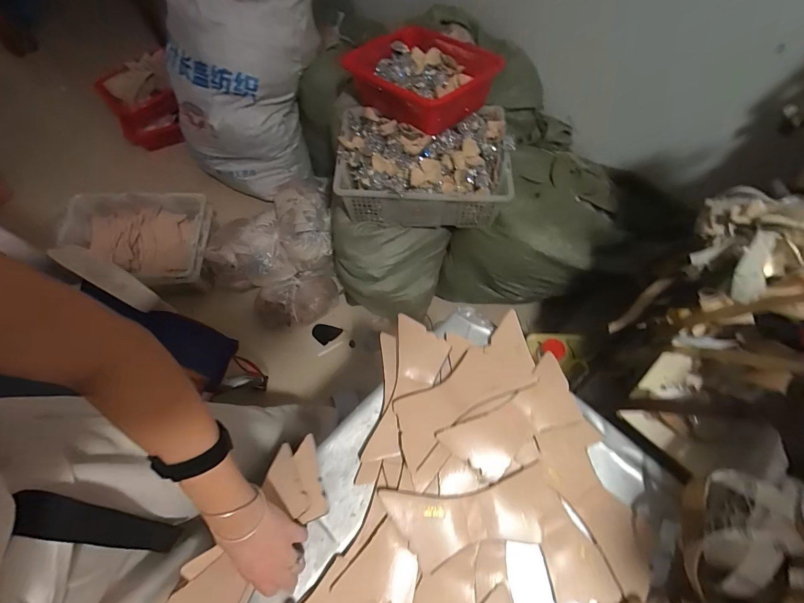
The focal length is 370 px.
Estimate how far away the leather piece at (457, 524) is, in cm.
49.5
